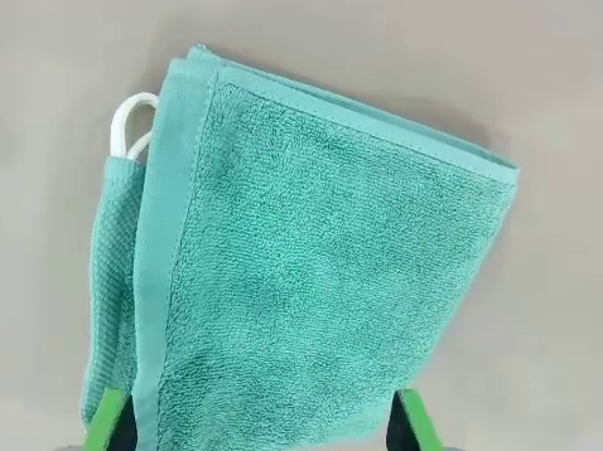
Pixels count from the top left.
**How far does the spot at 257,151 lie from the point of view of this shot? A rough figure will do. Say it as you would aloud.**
Eighteen centimetres

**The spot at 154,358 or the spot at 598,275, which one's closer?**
The spot at 154,358

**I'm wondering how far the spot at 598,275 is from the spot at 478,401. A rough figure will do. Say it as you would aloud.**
Thirteen centimetres

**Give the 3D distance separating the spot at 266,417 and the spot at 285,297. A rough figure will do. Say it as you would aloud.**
Seven centimetres

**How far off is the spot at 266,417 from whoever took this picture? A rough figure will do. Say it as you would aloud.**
Twenty-three centimetres

